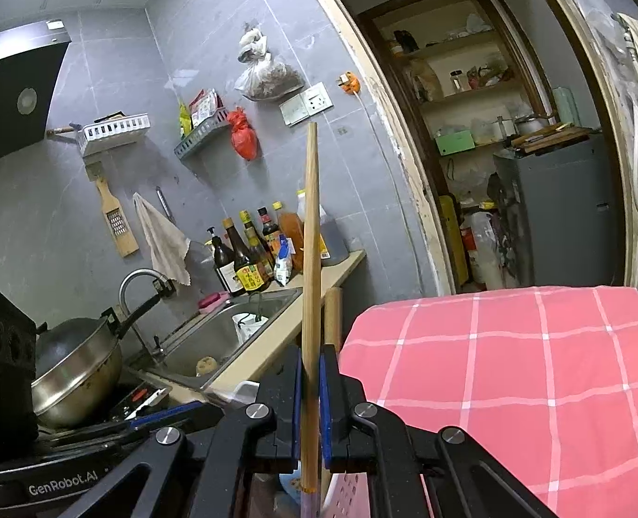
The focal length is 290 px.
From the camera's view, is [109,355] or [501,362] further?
[109,355]

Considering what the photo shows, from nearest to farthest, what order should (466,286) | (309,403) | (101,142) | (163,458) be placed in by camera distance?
1. (163,458)
2. (309,403)
3. (101,142)
4. (466,286)

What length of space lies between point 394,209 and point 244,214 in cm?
53.8

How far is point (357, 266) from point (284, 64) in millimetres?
693

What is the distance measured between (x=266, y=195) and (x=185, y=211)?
31.9 cm

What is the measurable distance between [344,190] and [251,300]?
0.449 m

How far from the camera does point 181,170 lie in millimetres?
1007

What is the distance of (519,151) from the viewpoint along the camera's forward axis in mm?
926

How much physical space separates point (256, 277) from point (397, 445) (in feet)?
2.887

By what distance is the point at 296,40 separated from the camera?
2.327 feet

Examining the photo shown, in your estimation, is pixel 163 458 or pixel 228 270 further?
pixel 228 270

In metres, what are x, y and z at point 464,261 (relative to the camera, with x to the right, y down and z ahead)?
(0.889, 0.003, 1.607)

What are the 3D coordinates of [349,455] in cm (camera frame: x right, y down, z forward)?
(0.9, 5.4, 6.7)

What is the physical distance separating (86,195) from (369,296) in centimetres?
101.6

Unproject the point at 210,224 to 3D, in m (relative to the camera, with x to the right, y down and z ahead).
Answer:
(-0.429, -0.144, 1.091)

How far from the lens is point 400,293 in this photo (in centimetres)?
92.3

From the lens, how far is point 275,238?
1000 mm

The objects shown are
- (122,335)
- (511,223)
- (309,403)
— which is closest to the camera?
(309,403)

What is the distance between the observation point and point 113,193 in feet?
2.520

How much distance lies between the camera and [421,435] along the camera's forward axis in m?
0.071

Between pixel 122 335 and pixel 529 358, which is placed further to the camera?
pixel 122 335

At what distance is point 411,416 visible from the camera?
0.914 ft

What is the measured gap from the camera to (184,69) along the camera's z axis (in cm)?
92.8
